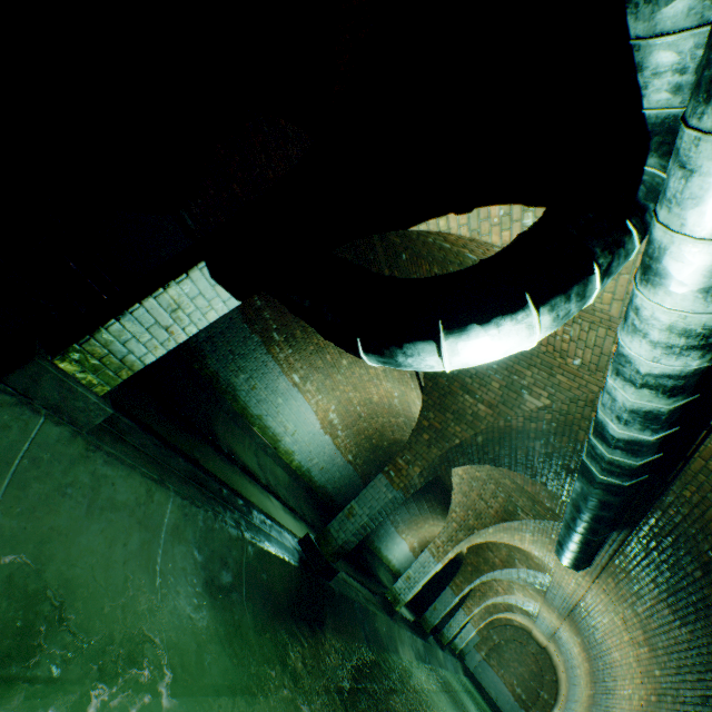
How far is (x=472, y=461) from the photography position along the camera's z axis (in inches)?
265

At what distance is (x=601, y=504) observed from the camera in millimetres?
4422

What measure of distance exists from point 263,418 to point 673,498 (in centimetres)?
888

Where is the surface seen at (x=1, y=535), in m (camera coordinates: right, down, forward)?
(-1.80, 0.91, 1.81)

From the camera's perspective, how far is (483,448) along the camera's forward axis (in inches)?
253

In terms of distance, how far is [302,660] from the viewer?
391 centimetres

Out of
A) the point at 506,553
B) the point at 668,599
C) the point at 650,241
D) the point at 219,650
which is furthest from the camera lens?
the point at 506,553

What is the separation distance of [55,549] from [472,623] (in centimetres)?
2451

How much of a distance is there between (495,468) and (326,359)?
5385 millimetres

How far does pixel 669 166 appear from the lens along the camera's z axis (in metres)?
1.94

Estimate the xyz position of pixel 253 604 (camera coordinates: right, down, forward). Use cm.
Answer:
(-106, 256, 367)

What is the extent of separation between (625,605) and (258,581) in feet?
27.2

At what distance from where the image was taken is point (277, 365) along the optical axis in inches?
382

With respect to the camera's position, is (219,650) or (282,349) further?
(282,349)

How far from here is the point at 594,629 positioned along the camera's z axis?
10.4 meters

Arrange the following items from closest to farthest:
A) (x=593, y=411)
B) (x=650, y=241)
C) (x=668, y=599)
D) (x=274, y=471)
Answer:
(x=650, y=241) → (x=593, y=411) → (x=668, y=599) → (x=274, y=471)

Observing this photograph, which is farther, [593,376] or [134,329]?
[593,376]

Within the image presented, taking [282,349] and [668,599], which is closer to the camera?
[668,599]

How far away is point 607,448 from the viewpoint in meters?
3.58

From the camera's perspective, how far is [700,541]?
4570mm

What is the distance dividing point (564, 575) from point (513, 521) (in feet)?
8.96

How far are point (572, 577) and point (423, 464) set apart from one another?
22.6ft

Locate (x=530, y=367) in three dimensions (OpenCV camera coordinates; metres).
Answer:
(2.55, 0.17, 5.21)
